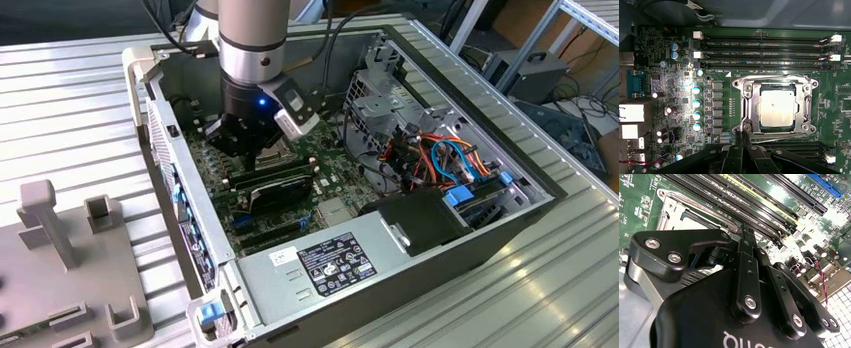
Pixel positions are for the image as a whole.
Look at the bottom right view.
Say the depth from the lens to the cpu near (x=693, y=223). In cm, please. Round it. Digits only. 15
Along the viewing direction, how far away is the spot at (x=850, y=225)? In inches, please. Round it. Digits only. 6
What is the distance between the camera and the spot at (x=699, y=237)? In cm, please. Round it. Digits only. 10
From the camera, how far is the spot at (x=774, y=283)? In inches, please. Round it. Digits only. 4
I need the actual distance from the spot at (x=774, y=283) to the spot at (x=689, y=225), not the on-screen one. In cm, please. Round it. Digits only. 11
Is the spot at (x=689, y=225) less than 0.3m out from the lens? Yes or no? yes
